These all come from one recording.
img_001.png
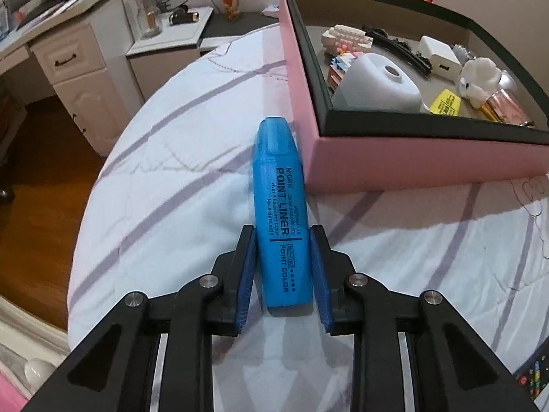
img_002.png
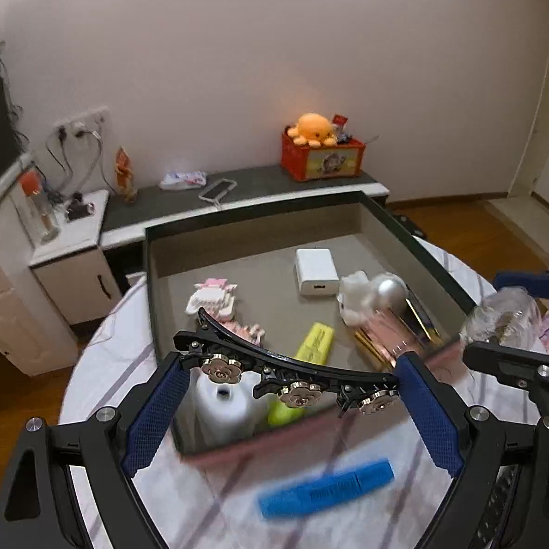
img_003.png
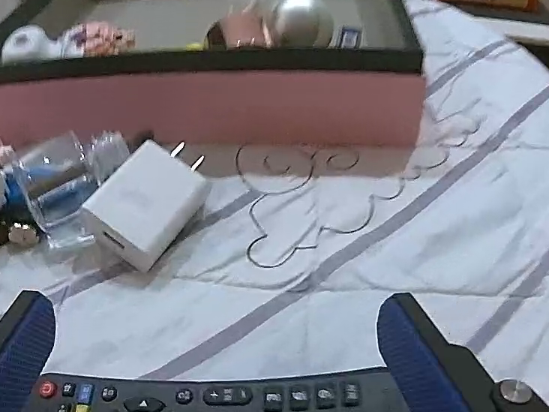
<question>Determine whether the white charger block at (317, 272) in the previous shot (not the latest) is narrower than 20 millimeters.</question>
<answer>No.</answer>
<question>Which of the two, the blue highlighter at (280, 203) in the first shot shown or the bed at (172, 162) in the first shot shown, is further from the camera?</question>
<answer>The bed.</answer>
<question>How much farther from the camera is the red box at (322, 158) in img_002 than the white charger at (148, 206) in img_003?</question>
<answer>905 millimeters.</answer>
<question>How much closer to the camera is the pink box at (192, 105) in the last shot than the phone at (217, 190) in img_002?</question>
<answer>810 millimeters.</answer>
